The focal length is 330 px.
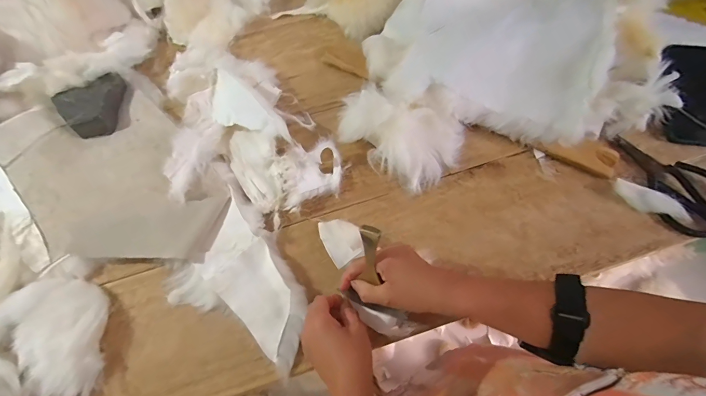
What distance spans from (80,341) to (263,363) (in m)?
0.229

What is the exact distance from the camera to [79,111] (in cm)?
53.5

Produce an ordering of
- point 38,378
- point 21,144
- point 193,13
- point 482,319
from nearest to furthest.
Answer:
point 482,319 < point 38,378 < point 21,144 < point 193,13

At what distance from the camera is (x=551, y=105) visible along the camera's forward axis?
0.505 metres

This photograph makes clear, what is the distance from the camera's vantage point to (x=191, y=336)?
449 mm

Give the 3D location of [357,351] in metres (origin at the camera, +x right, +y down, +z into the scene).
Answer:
(0.005, 0.165, 0.357)

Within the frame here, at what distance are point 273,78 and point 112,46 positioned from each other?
30.3cm

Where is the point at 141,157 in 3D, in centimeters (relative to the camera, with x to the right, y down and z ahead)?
(-32.5, -6.2, 51.2)

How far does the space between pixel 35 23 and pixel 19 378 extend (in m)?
0.544

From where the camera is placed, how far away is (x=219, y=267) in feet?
1.492

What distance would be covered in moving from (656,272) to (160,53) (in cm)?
183.0

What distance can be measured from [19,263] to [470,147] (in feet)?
2.178

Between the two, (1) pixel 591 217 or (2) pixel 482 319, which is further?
(1) pixel 591 217

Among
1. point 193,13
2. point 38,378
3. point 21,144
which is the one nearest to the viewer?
point 38,378

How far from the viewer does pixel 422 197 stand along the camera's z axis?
495 mm

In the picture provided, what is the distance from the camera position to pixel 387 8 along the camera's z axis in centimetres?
61.0

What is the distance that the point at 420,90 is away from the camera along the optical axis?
0.496 meters

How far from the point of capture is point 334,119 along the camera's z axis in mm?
553

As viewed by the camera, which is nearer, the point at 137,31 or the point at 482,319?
the point at 482,319

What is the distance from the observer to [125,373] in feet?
1.400

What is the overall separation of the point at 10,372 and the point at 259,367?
0.971ft

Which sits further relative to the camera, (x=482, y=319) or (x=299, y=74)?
(x=299, y=74)

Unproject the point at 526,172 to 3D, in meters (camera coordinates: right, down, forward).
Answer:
(0.265, -0.038, 0.509)
